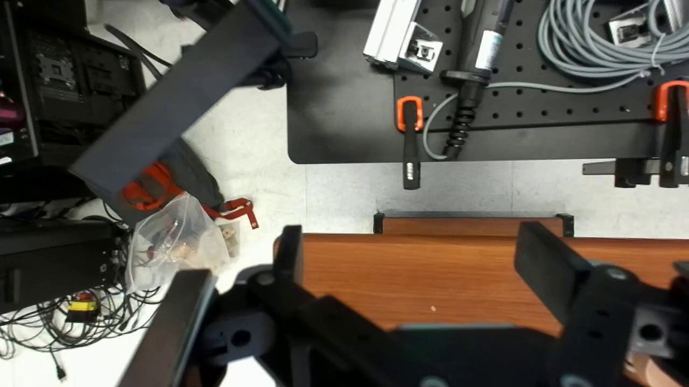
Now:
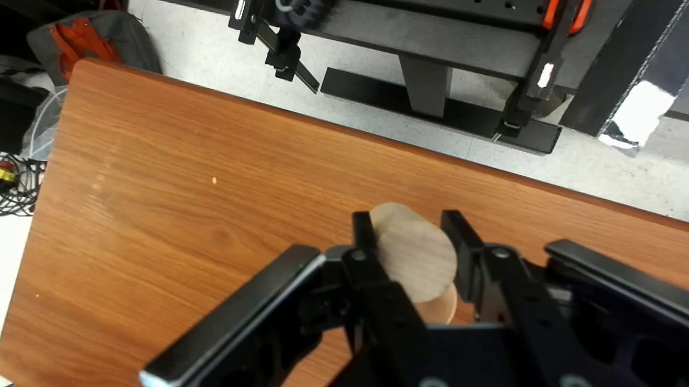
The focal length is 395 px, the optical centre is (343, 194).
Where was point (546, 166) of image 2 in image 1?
hidden
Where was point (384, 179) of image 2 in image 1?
hidden
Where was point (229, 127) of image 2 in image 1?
[432, 264]
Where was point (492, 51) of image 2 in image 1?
[614, 142]
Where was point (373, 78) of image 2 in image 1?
hidden
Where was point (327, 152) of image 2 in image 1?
hidden
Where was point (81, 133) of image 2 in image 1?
hidden
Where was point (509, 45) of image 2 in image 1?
[627, 134]
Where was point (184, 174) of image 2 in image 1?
[406, 311]
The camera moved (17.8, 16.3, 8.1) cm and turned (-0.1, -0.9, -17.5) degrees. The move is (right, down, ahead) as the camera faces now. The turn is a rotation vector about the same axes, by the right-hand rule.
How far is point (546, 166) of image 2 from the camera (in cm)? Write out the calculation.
In image 1: hidden, so can't triangulate
Depth by eye ≈ 105.9 cm
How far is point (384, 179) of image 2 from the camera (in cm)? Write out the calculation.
In image 1: hidden, so can't triangulate
Depth by eye ≈ 32.0 cm
